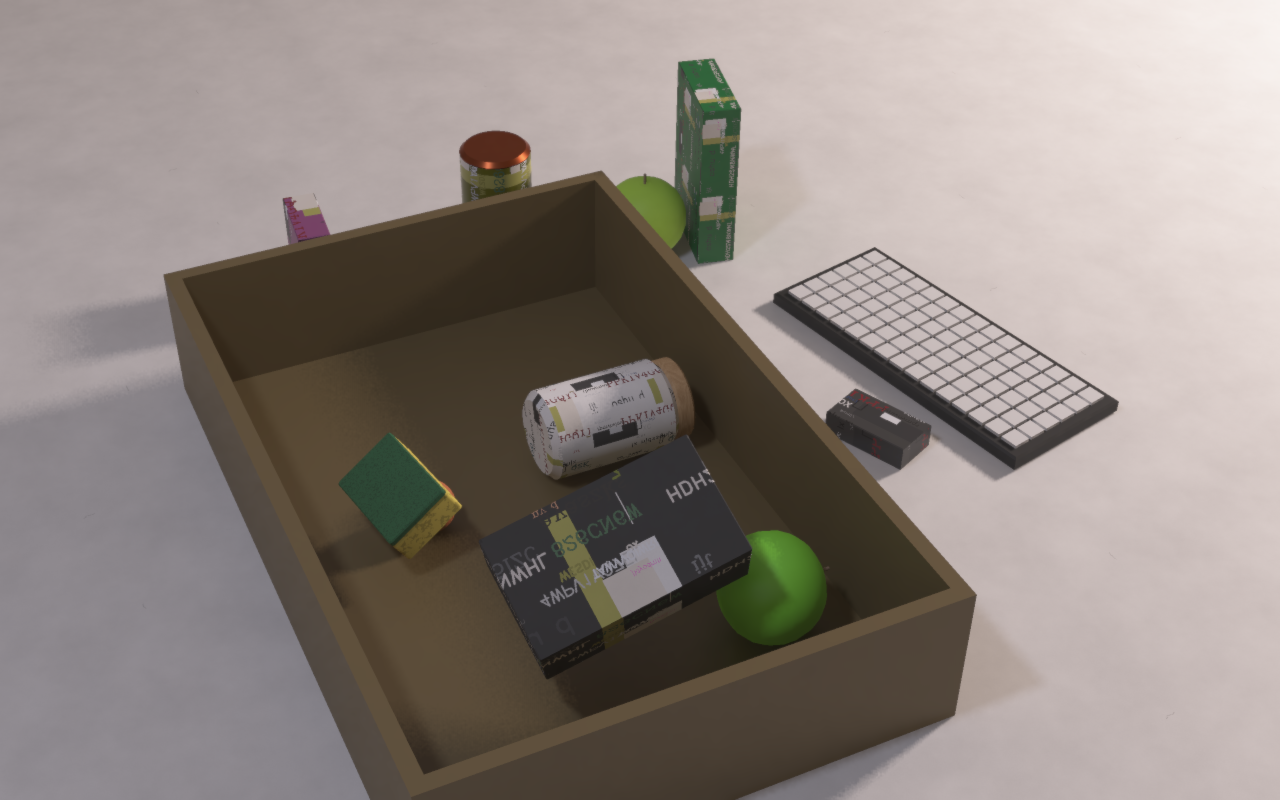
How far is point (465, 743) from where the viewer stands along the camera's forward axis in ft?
4.03

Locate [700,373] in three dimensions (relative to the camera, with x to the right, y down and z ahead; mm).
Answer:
(51, -22, 1487)

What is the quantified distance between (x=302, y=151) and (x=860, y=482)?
33.17 inches

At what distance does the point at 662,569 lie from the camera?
3.917ft

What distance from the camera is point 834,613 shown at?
133.3 cm

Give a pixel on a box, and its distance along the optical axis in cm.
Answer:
[617,556], 119.7 cm

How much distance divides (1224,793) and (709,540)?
0.39 meters

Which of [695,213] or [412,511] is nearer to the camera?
[412,511]

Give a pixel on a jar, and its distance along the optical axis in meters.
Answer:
(607,416), 1.414 meters

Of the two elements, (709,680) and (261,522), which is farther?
(261,522)

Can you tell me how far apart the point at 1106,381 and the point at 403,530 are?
648 mm

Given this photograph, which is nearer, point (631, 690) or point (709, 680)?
point (709, 680)

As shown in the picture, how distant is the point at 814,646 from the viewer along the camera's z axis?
1145 millimetres

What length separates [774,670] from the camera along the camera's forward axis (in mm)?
1133

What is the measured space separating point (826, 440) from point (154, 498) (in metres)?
0.55

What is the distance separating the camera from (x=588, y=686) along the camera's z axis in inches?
50.08

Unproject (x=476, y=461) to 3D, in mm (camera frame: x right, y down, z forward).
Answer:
(-135, 51, 1465)

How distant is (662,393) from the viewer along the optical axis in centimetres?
143.3

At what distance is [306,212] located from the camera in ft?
5.26
